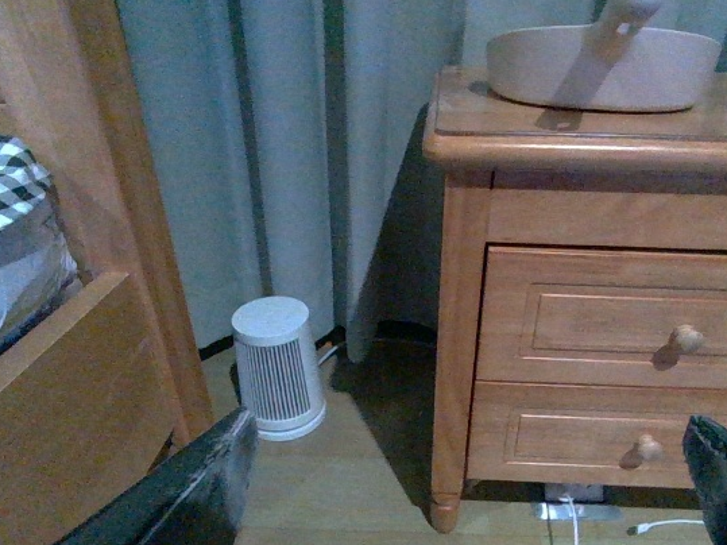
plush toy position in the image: Not in frame
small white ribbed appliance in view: 1
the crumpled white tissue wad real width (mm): Crumpled white tissue wad not visible
